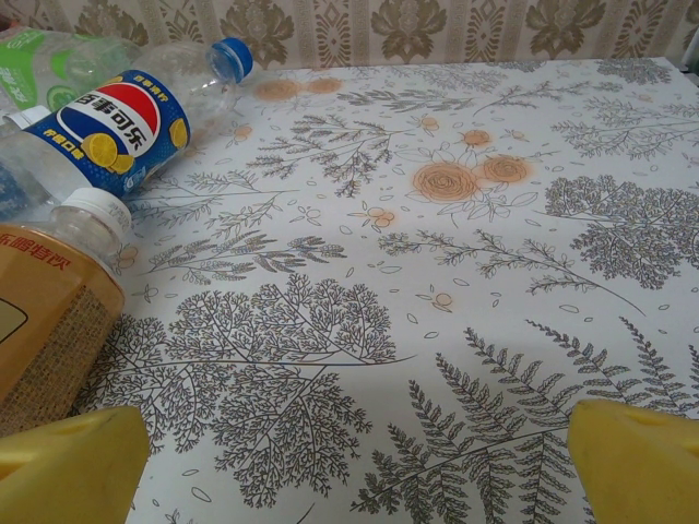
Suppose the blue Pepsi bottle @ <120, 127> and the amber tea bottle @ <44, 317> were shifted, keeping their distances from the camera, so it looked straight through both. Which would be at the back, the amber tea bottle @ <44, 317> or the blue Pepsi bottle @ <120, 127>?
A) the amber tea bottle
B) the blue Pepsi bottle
B) the blue Pepsi bottle

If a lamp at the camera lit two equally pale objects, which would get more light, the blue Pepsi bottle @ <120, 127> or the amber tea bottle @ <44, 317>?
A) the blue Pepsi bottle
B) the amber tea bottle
B) the amber tea bottle

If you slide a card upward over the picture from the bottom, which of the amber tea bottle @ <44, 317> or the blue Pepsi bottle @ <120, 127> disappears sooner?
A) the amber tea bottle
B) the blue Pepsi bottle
A) the amber tea bottle

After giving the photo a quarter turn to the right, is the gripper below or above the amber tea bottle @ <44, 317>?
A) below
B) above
A) below

